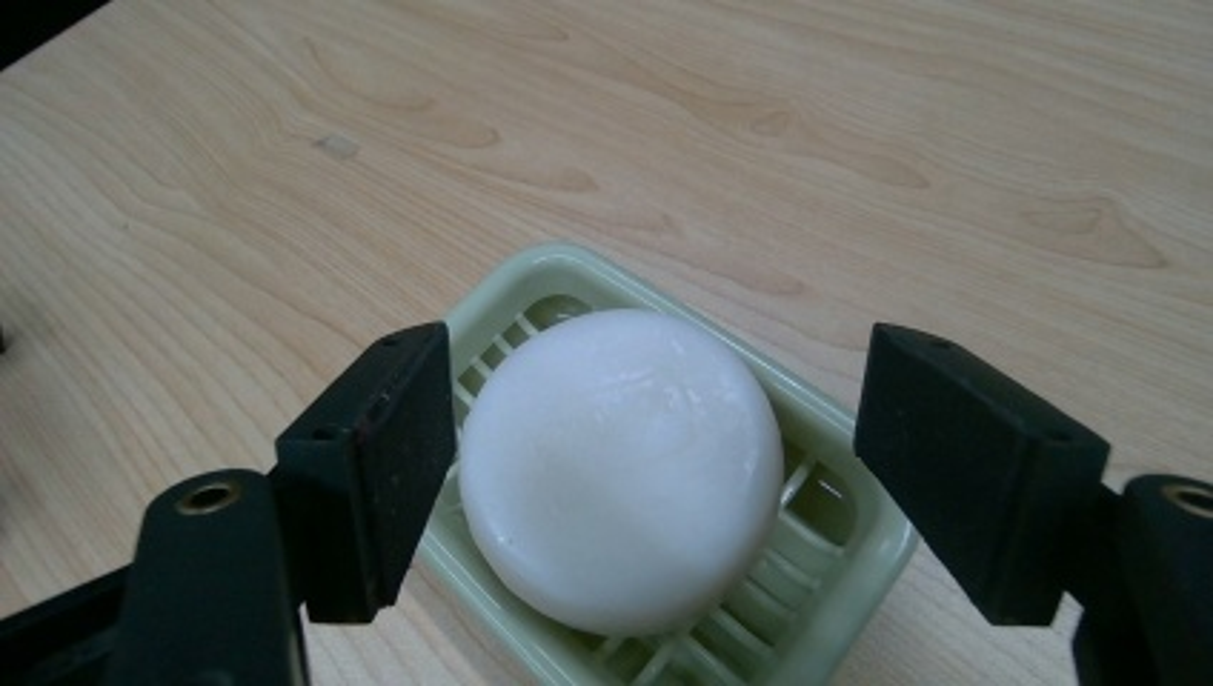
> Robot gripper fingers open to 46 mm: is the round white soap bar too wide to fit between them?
Yes
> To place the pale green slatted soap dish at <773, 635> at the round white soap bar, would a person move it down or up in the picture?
up
